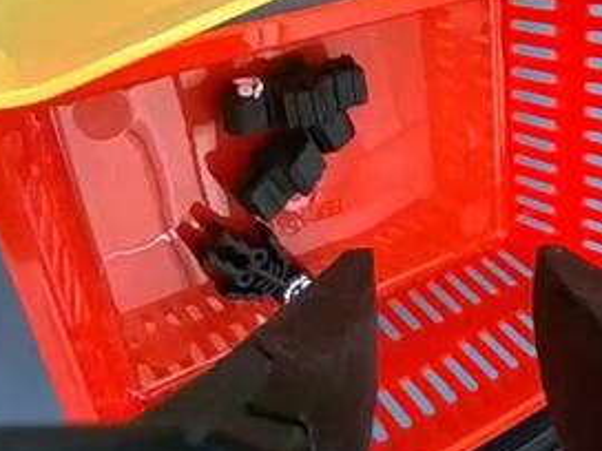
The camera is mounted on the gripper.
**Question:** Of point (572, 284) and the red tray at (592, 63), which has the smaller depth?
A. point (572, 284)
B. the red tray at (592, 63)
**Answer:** A

